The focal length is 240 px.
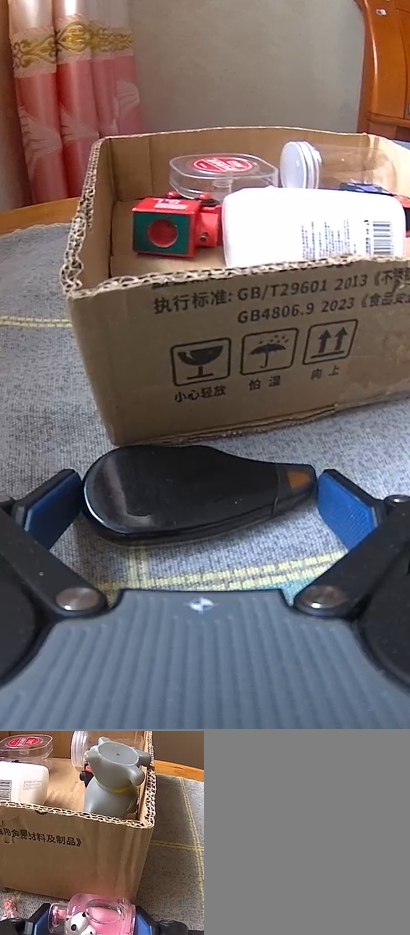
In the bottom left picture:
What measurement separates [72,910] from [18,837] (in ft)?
0.167

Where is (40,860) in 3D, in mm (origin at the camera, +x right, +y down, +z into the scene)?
(-37, 16, 140)

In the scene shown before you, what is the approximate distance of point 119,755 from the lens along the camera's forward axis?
0.533ft

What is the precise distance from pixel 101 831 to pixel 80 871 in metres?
0.032

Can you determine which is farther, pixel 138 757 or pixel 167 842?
pixel 167 842

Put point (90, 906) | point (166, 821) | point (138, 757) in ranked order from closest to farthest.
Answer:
point (90, 906), point (138, 757), point (166, 821)

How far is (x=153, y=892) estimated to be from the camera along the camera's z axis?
7.11 inches

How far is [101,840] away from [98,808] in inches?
2.47

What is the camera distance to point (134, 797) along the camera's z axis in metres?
0.182

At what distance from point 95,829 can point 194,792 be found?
24.6cm

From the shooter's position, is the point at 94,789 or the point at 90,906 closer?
the point at 90,906

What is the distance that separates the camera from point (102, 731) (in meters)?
0.318

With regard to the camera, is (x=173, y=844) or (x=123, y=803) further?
(x=173, y=844)

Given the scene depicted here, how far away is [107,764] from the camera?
0.158 metres

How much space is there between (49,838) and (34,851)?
0.050ft

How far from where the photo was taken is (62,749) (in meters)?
0.342

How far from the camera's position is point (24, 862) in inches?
5.63

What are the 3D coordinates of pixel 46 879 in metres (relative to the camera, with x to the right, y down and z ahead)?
(-0.036, 0.030, 0.150)

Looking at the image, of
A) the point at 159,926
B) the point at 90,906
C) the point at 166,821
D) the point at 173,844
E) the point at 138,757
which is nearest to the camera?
the point at 159,926

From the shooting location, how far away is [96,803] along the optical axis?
0.596 feet

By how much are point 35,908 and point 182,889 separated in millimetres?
117

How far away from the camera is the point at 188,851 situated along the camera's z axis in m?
0.220

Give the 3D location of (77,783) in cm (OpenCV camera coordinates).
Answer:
(-2.9, -5.9, 28.4)
